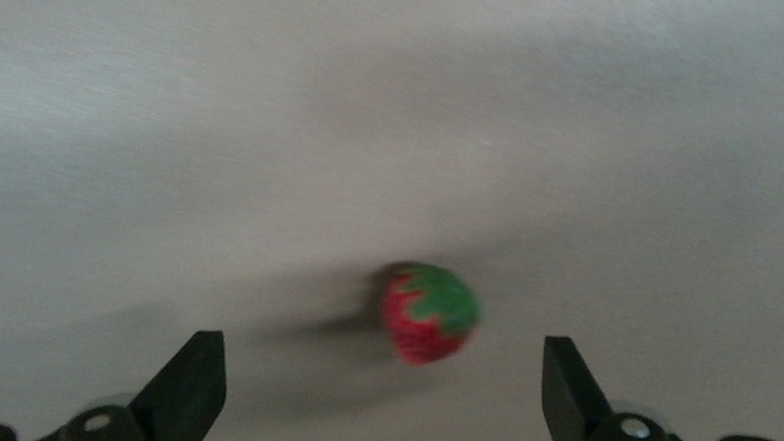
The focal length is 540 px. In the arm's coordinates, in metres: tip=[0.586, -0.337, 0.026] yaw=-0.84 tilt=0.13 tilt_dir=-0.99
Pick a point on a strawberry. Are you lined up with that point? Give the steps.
Strawberry: pixel (428, 313)
Going straight down, the gripper lands at: (379, 327)
Offset right in the picture ≈ 0.015 m
Offset up in the picture ≈ 0.014 m
Picture right, in the arm's axes = (cos(yaw), sin(yaw)) = (cos(-0.84), sin(-0.84)) = (0.667, -0.745)
Picture up, in the arm's axes = (-sin(yaw), cos(yaw)) = (0.745, 0.667)
Move = offset right · picture right + offset up · picture up = 0.015 · (0.667, -0.745) + 0.014 · (0.745, 0.667) = (0.020, -0.002) m
New position = tip + move = (0.586, -0.337) + (0.020, -0.002) = (0.606, -0.339) m
Distance to move = √(0.020² + (-0.002)²) = 0.02010 m
Lined up (within 0.02 m)? 0.02010 ≥ 0.02, so no
